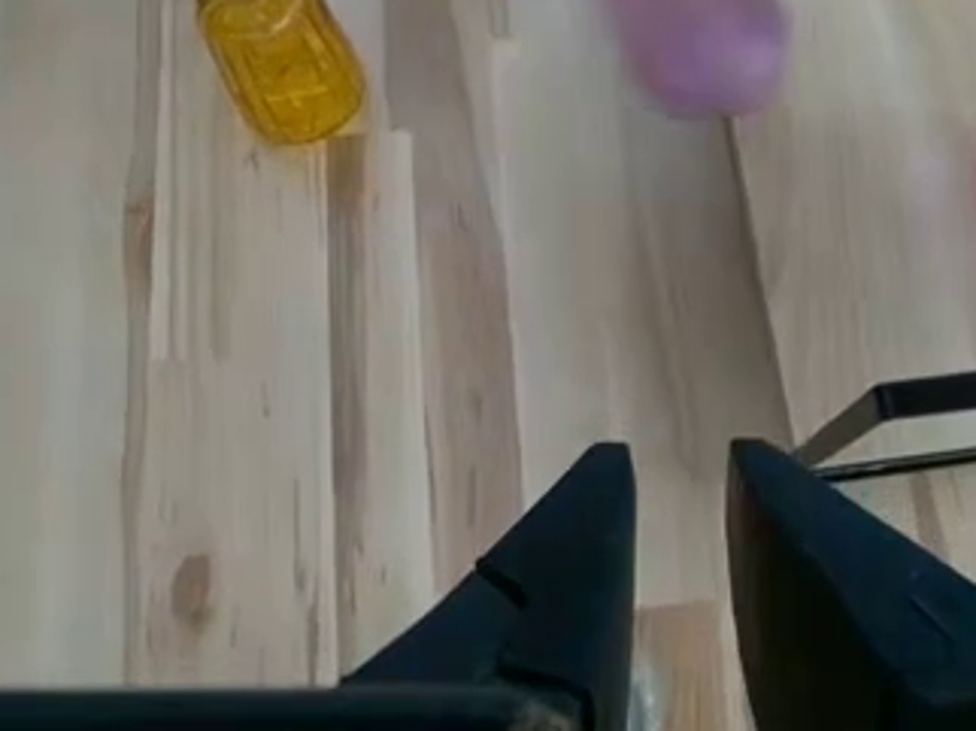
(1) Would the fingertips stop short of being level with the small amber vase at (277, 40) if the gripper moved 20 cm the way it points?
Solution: yes
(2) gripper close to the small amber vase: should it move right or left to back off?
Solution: right
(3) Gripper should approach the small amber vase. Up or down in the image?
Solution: up
